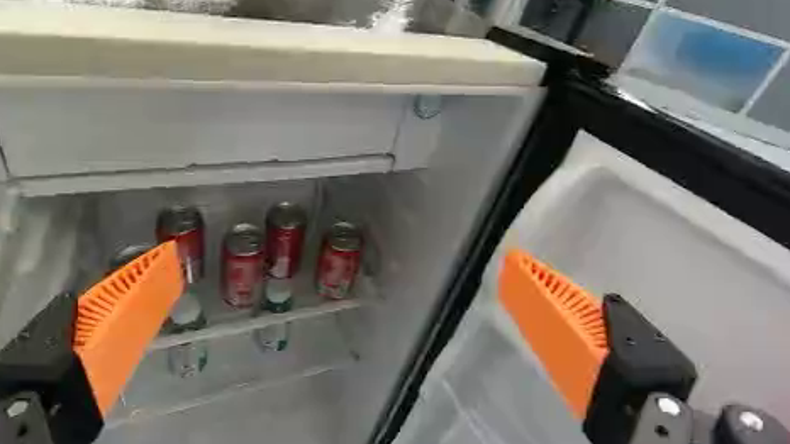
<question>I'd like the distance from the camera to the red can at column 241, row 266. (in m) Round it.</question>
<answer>0.49 metres.</answer>
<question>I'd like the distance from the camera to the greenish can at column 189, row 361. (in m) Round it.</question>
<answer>0.60 metres.</answer>
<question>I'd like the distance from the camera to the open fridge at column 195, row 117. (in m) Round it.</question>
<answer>0.33 metres.</answer>
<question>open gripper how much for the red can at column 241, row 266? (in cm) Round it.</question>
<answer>5 centimetres.</answer>
